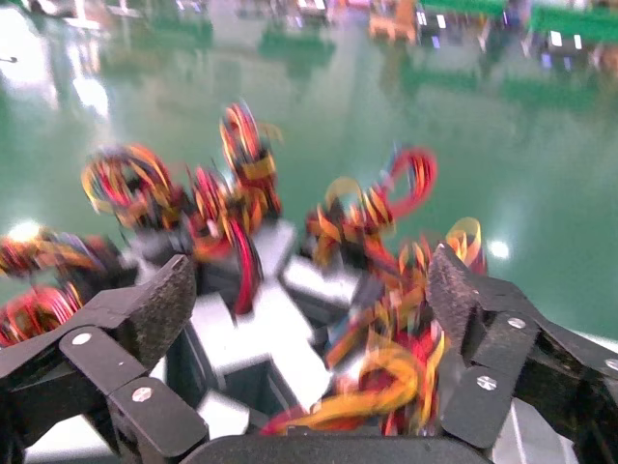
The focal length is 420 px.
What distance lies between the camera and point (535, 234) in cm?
253.8

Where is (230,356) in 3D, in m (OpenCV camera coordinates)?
(-0.056, 0.087, 0.293)

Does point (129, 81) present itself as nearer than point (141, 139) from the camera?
No

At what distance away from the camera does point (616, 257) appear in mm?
2432

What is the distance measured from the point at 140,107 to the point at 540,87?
4.114m

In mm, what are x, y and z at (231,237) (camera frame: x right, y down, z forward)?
(-64, 4, 340)

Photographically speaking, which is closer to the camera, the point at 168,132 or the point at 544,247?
the point at 544,247

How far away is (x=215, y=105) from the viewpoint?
3.375 metres

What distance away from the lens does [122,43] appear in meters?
4.284

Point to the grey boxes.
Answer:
(255, 323)

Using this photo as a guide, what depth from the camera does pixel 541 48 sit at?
19.414 feet

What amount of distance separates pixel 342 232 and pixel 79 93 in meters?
3.538

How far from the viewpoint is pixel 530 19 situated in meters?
5.736

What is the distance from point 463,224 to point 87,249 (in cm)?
249.1

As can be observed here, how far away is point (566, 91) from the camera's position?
4646 millimetres

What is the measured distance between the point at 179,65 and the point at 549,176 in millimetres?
3317

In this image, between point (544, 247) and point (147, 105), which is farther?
point (147, 105)

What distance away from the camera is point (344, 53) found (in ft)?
16.596
